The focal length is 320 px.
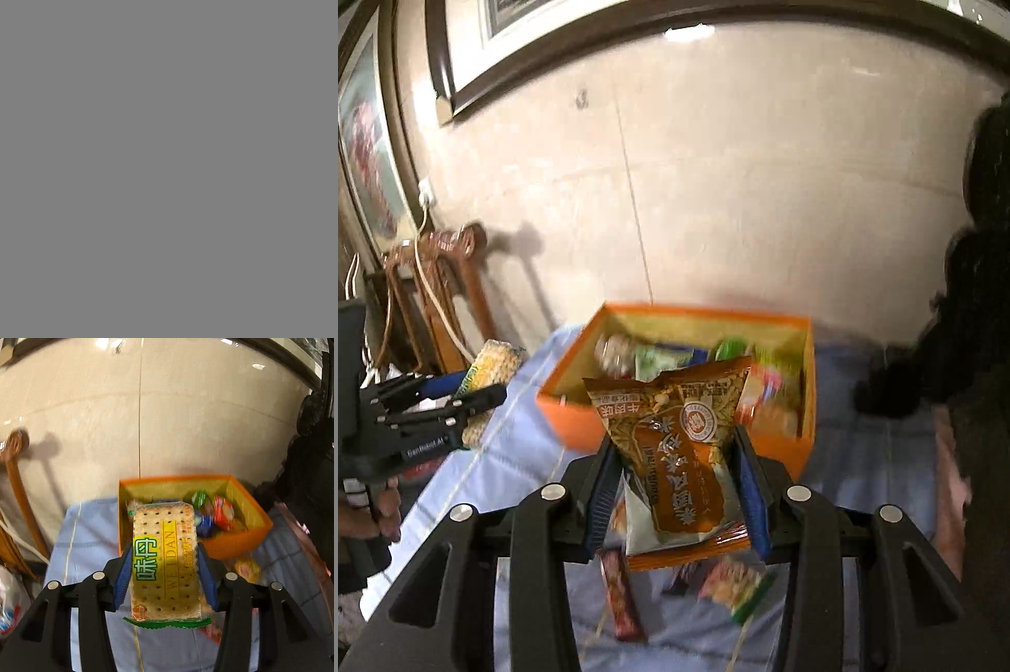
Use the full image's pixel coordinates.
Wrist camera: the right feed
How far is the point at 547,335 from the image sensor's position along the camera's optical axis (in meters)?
0.78

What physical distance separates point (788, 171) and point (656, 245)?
23.9 cm

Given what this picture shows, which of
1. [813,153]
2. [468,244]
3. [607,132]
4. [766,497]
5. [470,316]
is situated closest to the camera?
[766,497]

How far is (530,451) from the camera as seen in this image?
1.454 feet

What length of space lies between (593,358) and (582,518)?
1.435ft

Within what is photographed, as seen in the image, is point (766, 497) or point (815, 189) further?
point (815, 189)

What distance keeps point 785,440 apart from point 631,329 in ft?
1.11

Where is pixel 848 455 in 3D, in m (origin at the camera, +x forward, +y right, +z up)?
(0.368, 0.239, -0.163)

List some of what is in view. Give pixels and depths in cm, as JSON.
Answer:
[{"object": "peanut bag", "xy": [676, 455], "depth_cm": 10.1}, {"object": "orange box", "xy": [799, 445], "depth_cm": 29.2}]

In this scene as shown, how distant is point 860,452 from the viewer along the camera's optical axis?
367 millimetres

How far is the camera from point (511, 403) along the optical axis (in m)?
0.53

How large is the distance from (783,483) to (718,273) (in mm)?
438

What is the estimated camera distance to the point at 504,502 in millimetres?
372

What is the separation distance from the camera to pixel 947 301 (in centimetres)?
27.5

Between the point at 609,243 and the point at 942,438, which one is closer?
the point at 942,438

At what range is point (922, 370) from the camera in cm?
33.7

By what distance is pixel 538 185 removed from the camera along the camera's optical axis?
1.636 feet

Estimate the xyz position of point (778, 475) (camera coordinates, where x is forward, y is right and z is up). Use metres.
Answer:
(0.083, 0.030, -0.041)
